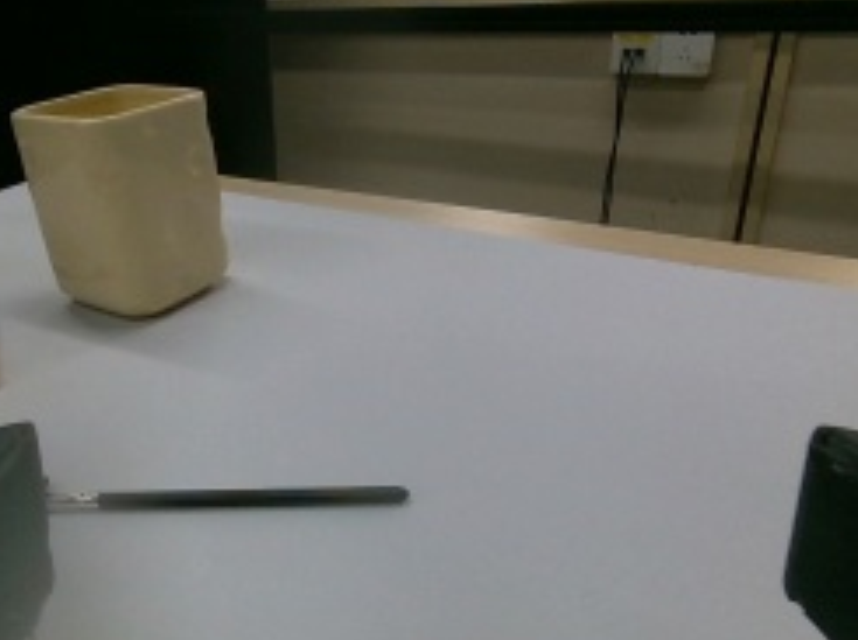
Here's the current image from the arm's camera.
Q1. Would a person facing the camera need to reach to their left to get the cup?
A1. No

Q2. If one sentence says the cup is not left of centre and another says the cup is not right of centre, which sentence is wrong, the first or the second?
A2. The first

